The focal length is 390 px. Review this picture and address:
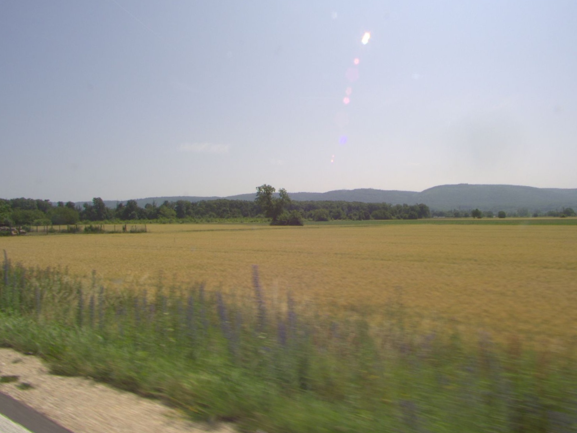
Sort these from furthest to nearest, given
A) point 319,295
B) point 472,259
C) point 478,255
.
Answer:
point 478,255, point 472,259, point 319,295

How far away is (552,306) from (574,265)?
9.18 metres

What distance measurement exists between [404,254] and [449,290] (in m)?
10.9

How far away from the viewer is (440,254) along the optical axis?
20770mm

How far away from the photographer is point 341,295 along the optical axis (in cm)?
991

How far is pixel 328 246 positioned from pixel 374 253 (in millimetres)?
6604

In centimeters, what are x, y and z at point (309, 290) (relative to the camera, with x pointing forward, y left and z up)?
(1096, -61, -205)

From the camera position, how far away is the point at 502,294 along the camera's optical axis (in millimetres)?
9954

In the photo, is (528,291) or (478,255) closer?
(528,291)

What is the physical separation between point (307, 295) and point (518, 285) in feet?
22.1

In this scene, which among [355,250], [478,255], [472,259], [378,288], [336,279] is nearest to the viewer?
[378,288]

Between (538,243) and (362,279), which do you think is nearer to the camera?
(362,279)

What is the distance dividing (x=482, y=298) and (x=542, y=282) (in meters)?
4.36

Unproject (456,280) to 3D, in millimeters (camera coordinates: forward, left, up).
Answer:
(12498, -5599, -2043)

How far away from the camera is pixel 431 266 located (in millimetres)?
16084

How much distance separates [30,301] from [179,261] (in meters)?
11.4

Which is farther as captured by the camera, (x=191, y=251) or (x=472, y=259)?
(x=191, y=251)

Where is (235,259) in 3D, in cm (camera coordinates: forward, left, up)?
(2031, 272, -219)

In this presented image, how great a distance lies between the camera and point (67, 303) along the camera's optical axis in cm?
779

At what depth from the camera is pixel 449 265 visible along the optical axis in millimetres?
15960

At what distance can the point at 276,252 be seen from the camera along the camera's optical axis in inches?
962

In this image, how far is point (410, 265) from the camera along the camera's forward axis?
658 inches

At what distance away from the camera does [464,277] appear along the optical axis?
43.8 ft
